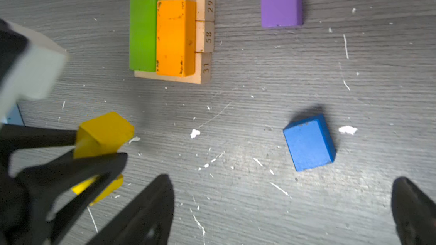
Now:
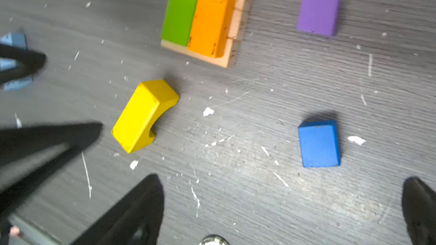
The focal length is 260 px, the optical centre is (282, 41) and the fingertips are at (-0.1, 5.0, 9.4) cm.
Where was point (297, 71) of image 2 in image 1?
[273, 70]
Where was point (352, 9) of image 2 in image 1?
out of view
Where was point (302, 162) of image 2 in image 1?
[295, 166]
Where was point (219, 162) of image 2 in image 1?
[215, 183]
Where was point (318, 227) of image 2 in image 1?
[327, 233]
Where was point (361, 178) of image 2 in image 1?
[361, 170]
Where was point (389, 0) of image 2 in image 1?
out of view
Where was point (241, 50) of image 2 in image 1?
[214, 62]
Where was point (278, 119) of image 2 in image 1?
[264, 126]
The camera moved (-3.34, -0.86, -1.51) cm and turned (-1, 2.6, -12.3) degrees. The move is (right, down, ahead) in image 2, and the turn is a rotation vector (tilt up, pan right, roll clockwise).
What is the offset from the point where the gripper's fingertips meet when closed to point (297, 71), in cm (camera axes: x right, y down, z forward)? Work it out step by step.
Same point in image 1: (273, 70)
Lens distortion: small
Corrected for the turn = (273, 70) rotated by (1, -2.6, 12.3) degrees = (256, 62)
Shift in x = 256 - 297 = -41 px
Pixels from centre = 256 - 282 = -26 px
Depth = (focal length · move right - pixels from centre · move ahead) / shift = (260 · (-3.34) - (-26) · (-1.51)) / (-41) = (-868.4 - 39.26) / (-41) = -907.66 / (-41) = 22.1 cm
Right of the camera ≈ 1.3 cm
Down from the camera ≈ 2.4 cm
Offset = (right, down, depth) - fingertips = (1.3, 2.4, 22.1) - (-0.1, 5.0, 9.4) = (1.4, -2.6, 12.7) cm
If I closed now, would that point be between the fingertips? no
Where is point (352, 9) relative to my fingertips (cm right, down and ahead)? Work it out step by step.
Same point in image 1: out of view, so can't triangulate
Depth by eye ≈ 21.3 cm
Right of the camera = (x - centre x) · depth / focal length = (352 - 282) · 21.3 / 260 = 5.7 cm
Down from the camera = (y - centre y) · depth / focal length = (9 - 41) · 21.3 / 260 = -2.6 cm
Offset = (right, down, depth) - fingertips = (5.7, -2.6, 21.3) - (-0.1, 5.0, 9.4) = (5.8, -7.6, 11.9) cm
If I closed now, would that point be between the fingertips? no
